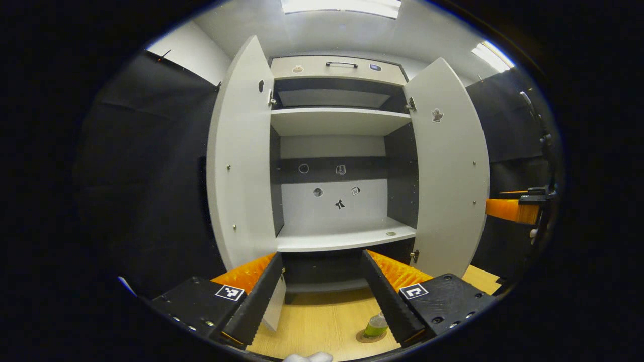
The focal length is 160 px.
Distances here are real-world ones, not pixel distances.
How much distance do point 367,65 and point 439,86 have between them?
0.281m

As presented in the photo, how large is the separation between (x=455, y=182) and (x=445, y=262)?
0.243 m

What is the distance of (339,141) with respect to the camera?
65.7 cm

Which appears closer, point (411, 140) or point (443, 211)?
point (443, 211)

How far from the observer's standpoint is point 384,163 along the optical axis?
0.687 meters

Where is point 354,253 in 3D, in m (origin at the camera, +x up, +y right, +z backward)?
(-0.358, 0.132, -0.678)

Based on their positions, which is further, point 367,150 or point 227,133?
point 367,150

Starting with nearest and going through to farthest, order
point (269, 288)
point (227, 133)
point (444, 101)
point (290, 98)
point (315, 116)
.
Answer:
point (269, 288), point (227, 133), point (444, 101), point (315, 116), point (290, 98)

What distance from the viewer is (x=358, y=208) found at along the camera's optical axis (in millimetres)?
683

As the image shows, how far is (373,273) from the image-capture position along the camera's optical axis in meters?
0.115

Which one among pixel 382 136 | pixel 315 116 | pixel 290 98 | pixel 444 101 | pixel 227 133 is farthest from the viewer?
pixel 382 136

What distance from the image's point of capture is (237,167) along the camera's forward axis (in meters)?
0.236

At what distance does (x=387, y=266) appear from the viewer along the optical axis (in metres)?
0.115

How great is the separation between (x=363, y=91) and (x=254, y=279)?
65.0cm

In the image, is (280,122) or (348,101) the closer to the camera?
(280,122)

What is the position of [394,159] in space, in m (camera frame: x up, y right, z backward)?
(0.115, 0.276, -0.610)

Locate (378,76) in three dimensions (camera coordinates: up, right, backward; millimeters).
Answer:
(421, 182, -416)

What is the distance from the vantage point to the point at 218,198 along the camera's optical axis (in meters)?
0.174

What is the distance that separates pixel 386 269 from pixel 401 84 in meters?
0.616

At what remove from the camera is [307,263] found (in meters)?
0.610

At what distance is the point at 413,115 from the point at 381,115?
11.4cm

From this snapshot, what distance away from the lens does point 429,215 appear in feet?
1.283

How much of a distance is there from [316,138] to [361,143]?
0.195 m
